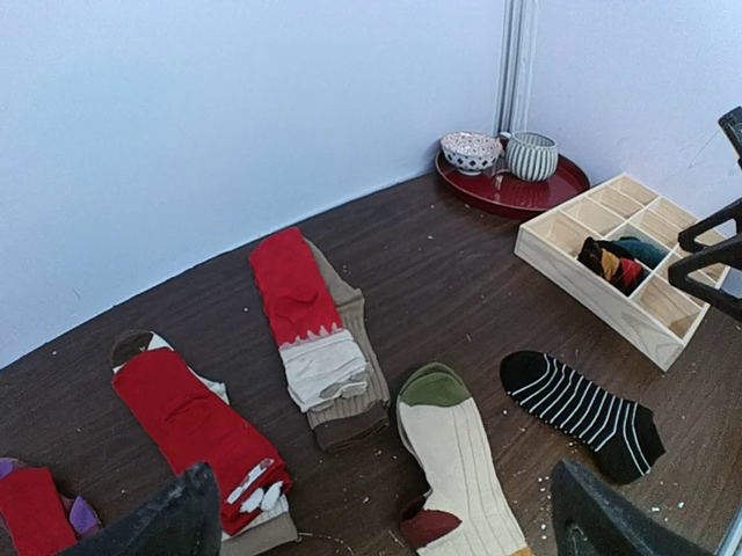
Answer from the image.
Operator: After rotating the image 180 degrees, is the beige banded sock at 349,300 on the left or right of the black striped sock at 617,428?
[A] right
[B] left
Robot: [A]
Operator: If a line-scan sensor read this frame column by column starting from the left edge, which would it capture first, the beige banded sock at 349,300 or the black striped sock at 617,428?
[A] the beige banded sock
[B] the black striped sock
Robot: [A]
